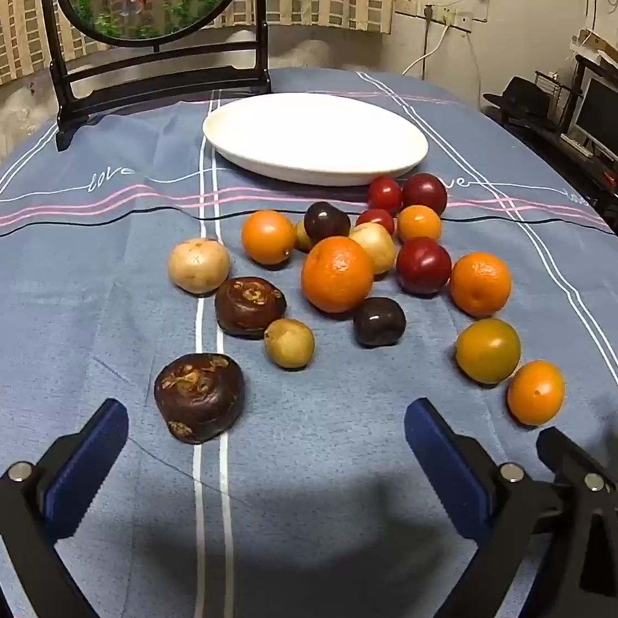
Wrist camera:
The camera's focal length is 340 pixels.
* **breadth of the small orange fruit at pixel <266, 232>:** 0.04 m
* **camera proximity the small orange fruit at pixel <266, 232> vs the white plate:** the small orange fruit
